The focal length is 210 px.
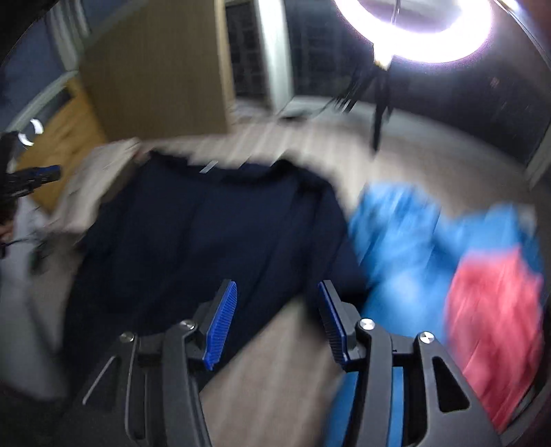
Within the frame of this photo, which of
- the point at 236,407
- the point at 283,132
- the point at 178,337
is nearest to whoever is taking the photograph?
the point at 178,337

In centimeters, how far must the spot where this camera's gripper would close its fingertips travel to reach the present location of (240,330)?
14.0

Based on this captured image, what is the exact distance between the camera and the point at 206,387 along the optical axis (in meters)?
0.202

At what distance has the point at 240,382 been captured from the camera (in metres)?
0.205

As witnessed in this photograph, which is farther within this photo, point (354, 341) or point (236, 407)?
point (236, 407)

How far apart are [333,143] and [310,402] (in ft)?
1.458

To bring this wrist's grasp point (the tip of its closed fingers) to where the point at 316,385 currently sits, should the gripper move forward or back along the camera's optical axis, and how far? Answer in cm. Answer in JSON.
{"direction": "forward", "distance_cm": 6.6}

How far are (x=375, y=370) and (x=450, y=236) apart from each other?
0.245m

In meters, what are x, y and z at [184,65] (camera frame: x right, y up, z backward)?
(-0.186, 0.332, -0.303)

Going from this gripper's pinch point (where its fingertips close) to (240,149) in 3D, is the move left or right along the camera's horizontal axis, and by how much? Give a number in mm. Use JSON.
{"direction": "left", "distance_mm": 75}

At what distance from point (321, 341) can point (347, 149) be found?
0.350 m

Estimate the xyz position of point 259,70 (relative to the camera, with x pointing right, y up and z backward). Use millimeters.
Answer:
(-40, 384, -408)

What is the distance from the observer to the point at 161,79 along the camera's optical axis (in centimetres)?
33.3

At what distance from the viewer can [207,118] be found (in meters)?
0.392

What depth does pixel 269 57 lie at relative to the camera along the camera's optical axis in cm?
33.3

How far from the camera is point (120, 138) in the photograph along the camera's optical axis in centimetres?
49.3

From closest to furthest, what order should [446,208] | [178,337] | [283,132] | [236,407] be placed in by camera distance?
[178,337] < [236,407] < [446,208] < [283,132]

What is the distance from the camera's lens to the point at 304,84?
16.56 inches

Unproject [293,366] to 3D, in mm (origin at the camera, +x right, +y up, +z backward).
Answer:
(21, -162, -211)

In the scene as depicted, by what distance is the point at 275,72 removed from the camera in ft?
1.191

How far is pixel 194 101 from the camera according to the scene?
365 millimetres

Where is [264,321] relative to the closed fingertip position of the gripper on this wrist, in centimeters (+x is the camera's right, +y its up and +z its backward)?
(-1.5, -7.6, -11.2)

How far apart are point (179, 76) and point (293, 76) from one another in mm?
259

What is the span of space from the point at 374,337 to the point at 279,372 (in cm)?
19.7

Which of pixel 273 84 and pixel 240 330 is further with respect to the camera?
pixel 273 84

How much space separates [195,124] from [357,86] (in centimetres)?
38.3

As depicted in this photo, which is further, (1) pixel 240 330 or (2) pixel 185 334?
(1) pixel 240 330
